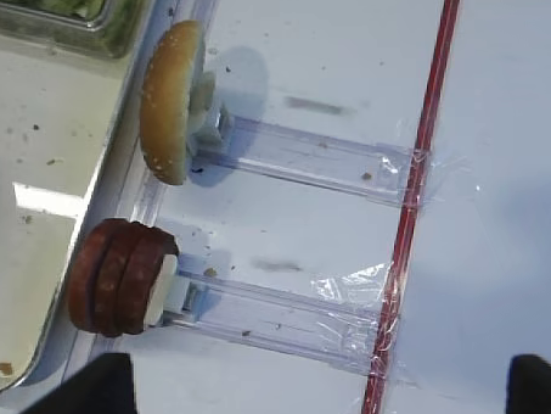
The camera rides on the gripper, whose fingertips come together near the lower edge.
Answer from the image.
approach-axis distance from the gripper tips to the red strip ... 24cm.
sideways move to the red strip ... Right: 5cm.
